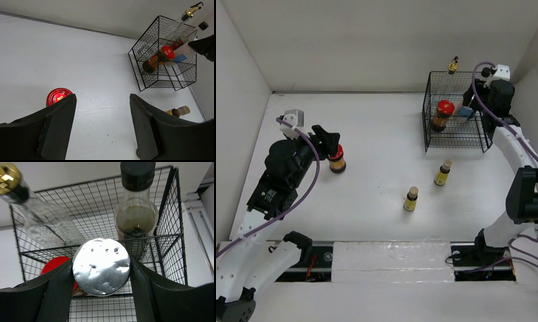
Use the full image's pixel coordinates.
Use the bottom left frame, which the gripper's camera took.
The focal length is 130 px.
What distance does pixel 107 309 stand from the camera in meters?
0.328

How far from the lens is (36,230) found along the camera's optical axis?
18.5 centimetres

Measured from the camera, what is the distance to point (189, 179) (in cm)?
37.7

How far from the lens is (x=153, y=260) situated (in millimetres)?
354

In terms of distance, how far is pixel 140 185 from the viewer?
0.390 feet

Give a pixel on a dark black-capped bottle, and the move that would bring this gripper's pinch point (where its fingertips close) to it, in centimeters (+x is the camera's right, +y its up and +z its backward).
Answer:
[137,211], offset (4.3, 5.9, -2.1)

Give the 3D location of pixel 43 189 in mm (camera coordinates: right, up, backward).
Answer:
(-179, 150, -364)

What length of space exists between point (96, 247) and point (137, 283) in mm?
50

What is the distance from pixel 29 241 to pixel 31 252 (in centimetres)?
28.0

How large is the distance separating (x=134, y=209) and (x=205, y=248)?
307 mm

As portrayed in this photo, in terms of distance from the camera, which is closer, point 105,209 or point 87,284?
point 87,284

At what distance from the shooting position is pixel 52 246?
0.211 metres

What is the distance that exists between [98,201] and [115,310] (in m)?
0.319

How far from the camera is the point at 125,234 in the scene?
19.6cm

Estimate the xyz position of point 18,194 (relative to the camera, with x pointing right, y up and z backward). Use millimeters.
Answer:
(-89, 49, -131)

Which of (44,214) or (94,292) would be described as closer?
(94,292)

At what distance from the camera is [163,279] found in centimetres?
8.3

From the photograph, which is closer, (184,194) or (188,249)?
(188,249)

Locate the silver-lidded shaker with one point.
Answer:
[101,266]

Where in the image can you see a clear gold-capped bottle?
(37, 211)
